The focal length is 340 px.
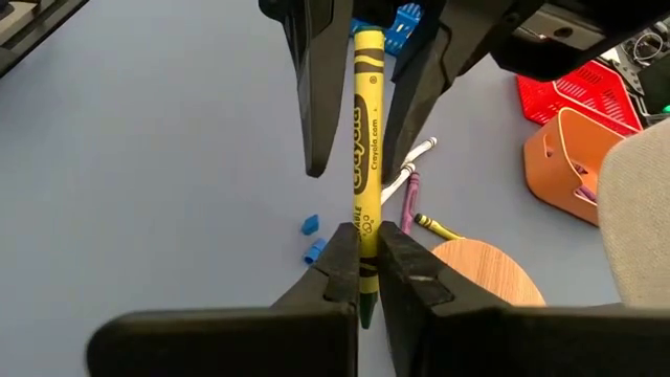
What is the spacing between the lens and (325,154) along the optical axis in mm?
99

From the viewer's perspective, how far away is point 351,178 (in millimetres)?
307

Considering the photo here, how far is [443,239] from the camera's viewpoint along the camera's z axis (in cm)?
31.6

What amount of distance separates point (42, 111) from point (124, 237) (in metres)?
0.11

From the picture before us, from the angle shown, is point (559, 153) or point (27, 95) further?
point (559, 153)

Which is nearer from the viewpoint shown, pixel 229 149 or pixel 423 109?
pixel 423 109

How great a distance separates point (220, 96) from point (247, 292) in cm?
16.6

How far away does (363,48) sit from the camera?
0.10m

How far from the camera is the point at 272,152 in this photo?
0.29 m

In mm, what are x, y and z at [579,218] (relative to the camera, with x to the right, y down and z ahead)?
(295, 38, 407)

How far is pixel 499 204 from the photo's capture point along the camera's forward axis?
365 millimetres

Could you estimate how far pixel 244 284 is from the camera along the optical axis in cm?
23.4

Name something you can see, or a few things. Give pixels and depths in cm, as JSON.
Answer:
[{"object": "yellow crayon", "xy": [365, 136], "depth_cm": 9.9}]

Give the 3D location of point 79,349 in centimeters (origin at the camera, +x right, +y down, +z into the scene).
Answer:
(-14.1, 9.0, 18.7)

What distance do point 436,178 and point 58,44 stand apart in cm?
34.3

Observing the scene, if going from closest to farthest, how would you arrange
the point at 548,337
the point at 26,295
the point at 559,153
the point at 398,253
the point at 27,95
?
the point at 548,337 < the point at 398,253 < the point at 26,295 < the point at 27,95 < the point at 559,153

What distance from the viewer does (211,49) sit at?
31.3cm

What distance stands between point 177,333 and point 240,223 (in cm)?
22.4
